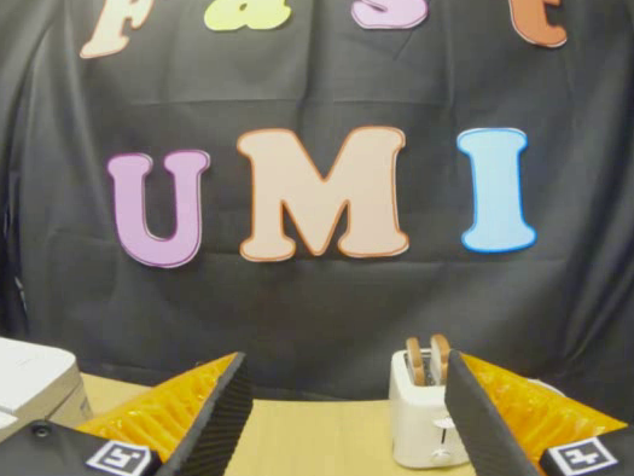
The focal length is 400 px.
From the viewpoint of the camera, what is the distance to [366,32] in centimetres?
85.2

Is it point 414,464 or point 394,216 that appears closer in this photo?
point 414,464

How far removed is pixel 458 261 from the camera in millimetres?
863

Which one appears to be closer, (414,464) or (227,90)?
(414,464)

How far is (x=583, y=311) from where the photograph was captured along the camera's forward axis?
816 millimetres

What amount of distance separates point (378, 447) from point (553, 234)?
67.6 centimetres

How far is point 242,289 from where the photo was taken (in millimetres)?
898

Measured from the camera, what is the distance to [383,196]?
0.863 metres

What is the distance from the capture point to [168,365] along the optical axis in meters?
0.917

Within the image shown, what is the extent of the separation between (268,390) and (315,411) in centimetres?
21.2

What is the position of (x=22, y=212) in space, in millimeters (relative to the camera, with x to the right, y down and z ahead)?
(-788, -53, 814)

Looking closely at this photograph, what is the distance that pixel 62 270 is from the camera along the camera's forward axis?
0.866 meters

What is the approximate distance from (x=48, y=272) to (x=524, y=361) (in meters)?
1.245

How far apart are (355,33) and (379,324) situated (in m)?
0.817

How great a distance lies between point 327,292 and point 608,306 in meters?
0.736

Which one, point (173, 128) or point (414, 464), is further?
point (173, 128)

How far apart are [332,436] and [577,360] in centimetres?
66.6

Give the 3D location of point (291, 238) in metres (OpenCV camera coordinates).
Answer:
(-0.058, 0.002, 0.880)

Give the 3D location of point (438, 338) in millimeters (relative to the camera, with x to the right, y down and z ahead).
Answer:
(202, 198, 619)

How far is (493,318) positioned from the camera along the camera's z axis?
84.3 cm

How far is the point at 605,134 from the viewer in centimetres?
78.2
